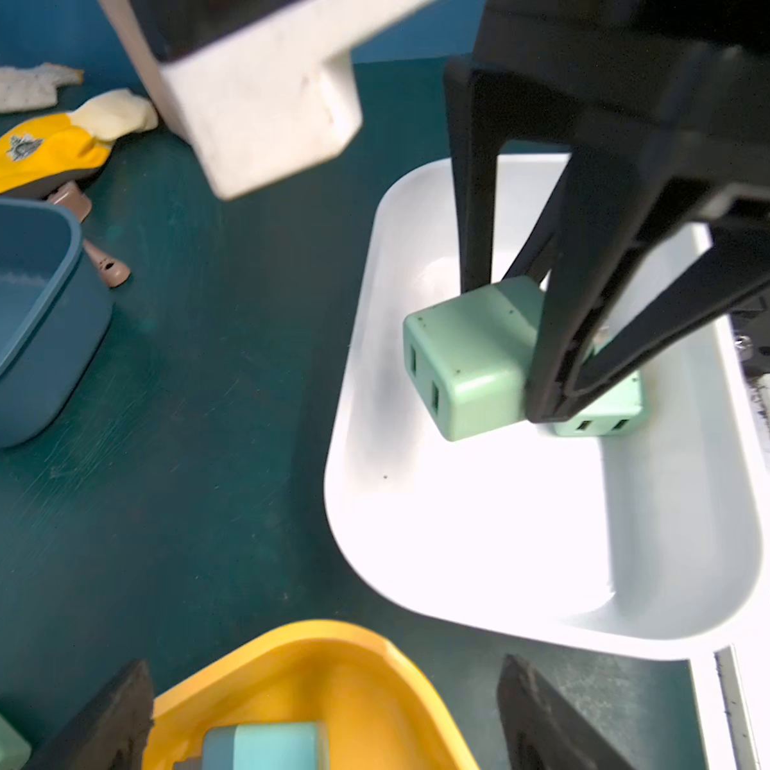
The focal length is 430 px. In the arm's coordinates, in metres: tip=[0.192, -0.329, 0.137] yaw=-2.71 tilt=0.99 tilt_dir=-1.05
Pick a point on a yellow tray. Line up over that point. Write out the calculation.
Yellow tray: pixel (325, 672)
Going straight down, the gripper lands at: (353, 662)
Offset right in the image ~ -0.014 m
Offset up in the image ~ -0.002 m
Image right, in the arm's axes = (cos(yaw), sin(yaw)) = (cos(-2.71), sin(-2.71)) = (-0.908, -0.418)
Image up, in the arm's axes = (-sin(yaw), cos(yaw)) = (0.418, -0.908)
Move = offset right * image right + offset up * image up = -0.014 * (-0.908, -0.418) + (-0.002) * (0.418, -0.908) = (0.012, 0.008) m
Target = tip + move = (0.192, -0.329) + (0.012, 0.008) = (0.204, -0.321) m
Length of the move = sqrt(0.012**2 + 0.008**2) = 0.014 m
Already lined up (within 0.02 m)? 0.014 < 0.02, so yes
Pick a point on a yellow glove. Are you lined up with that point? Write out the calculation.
Yellow glove: pixel (56, 148)
Going straight down, the gripper lands at: (353, 662)
Offset right in the image ~ -0.244 m
Offset up in the image ~ 0.366 m
Image right, in the arm's axes = (cos(yaw), sin(yaw)) = (cos(-2.71), sin(-2.71)) = (-0.908, -0.418)
Image up, in the arm's axes = (-sin(yaw), cos(yaw)) = (0.418, -0.908)
Move = offset right * image right + offset up * image up = -0.244 * (-0.908, -0.418) + 0.366 * (0.418, -0.908) = (0.375, -0.230) m
Target = tip + move = (0.192, -0.329) + (0.375, -0.230) = (0.567, -0.559) m
Length of the move = sqrt(0.375**2 + (-0.230)**2) = 0.440 m
Lined up (within 0.02 m)? 0.440 >= 0.02, so no
